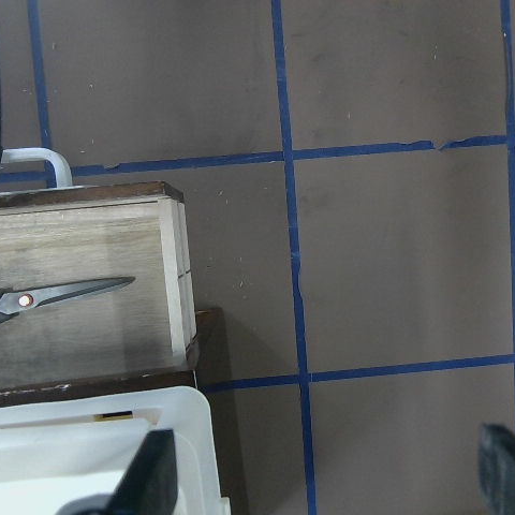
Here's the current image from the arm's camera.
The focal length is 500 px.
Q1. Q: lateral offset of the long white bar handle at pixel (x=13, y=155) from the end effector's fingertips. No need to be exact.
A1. Left by 22 centimeters

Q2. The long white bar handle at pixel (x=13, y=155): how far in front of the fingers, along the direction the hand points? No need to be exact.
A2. 22 centimeters

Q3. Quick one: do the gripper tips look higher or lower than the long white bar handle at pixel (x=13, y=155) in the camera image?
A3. Lower

